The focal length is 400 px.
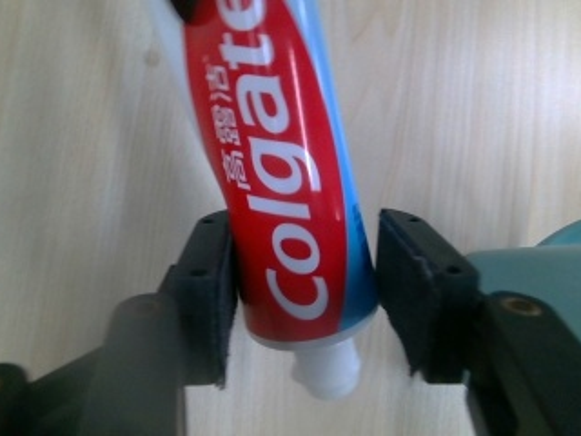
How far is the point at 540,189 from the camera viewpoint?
0.796 ft

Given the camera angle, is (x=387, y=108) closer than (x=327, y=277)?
No

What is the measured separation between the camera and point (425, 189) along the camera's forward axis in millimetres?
201

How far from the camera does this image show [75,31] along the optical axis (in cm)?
13.0

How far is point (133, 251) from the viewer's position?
0.137 metres

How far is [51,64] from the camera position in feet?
0.416

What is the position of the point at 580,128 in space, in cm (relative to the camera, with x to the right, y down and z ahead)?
(18.9, -5.9, 26.5)

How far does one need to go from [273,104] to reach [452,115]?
6.76 inches

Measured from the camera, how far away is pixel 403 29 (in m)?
0.199

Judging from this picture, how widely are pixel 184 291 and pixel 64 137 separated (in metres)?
0.092

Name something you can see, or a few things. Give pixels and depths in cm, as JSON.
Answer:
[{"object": "white cap", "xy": [327, 371], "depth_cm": 8.7}]

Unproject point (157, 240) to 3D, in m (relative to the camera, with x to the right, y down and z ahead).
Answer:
(-0.048, 0.008, 0.141)

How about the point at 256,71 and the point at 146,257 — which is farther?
the point at 146,257

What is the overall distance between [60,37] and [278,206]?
110mm

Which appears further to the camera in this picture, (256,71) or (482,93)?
(482,93)

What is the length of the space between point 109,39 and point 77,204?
0.060 m

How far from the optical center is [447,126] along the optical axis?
210mm

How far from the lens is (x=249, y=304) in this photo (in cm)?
8.4
